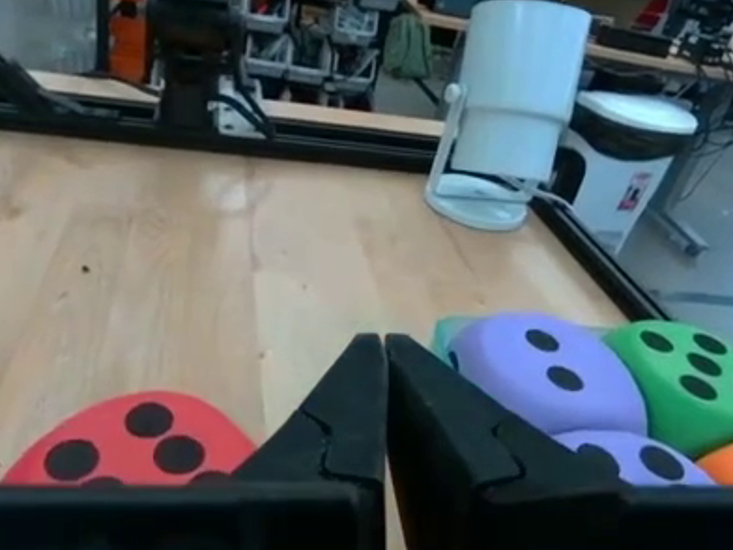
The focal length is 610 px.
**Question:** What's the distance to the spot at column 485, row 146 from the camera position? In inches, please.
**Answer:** 21.6

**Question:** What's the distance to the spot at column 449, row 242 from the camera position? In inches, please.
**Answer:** 21.4

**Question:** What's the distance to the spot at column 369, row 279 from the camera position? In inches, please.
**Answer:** 18.4

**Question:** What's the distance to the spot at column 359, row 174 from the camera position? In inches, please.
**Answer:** 24.6

